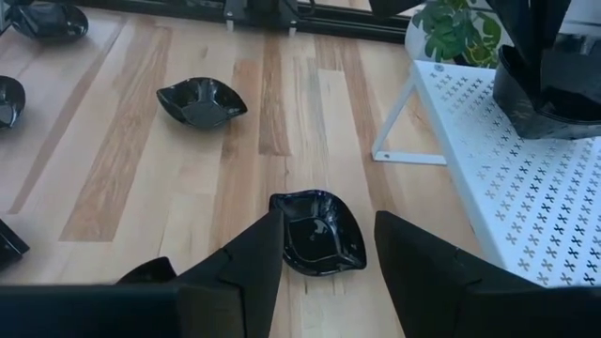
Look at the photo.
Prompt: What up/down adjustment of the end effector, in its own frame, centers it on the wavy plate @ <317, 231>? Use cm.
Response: down 10.5

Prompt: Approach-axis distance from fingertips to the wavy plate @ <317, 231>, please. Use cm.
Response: 16.2

